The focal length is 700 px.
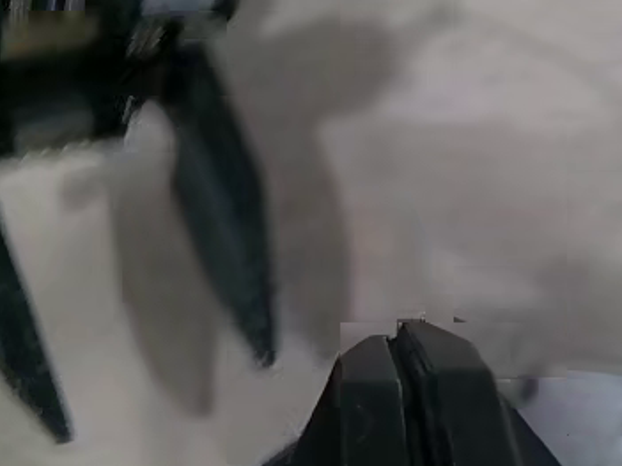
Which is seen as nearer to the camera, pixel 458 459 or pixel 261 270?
pixel 458 459

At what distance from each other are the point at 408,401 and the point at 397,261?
0.13m

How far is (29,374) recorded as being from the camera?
0.14 metres

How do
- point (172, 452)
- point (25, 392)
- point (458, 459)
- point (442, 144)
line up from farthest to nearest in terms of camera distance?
point (442, 144) → point (172, 452) → point (25, 392) → point (458, 459)

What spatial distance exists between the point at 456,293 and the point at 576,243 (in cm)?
4.0

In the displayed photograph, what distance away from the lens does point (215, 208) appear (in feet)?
0.59

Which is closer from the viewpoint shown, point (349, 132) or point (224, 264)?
point (224, 264)

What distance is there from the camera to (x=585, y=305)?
0.20 metres

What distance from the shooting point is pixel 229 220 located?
179mm

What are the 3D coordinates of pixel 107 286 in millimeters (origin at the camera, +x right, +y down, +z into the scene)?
(-58, 16, 202)

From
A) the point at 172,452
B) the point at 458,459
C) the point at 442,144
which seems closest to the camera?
the point at 458,459

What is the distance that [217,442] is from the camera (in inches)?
7.10

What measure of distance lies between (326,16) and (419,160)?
0.08m

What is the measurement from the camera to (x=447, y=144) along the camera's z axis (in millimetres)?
233

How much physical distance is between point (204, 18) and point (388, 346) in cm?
11.9

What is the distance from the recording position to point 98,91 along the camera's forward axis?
180mm

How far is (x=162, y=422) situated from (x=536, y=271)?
0.374ft

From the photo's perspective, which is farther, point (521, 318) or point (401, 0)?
point (401, 0)

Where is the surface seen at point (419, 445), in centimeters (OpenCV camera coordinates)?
(1.1, 2.2, 7.0)

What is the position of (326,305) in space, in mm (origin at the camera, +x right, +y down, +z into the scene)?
(5, 21, 200)

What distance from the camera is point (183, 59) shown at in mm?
188

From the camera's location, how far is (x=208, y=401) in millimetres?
185

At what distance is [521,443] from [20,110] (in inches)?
5.59
